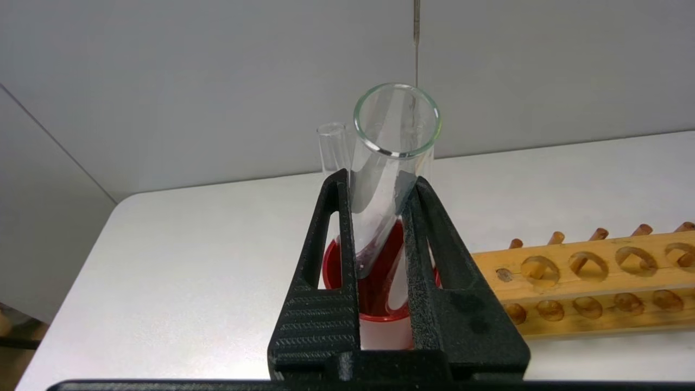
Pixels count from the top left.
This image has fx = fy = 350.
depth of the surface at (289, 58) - 33 centimetres.
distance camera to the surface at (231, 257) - 38 centimetres.
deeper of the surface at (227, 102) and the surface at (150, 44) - The surface at (227, 102).
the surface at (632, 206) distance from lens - 35 centimetres.
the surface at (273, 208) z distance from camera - 42 centimetres.
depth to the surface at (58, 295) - 71 centimetres.
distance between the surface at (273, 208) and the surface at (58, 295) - 61 centimetres.
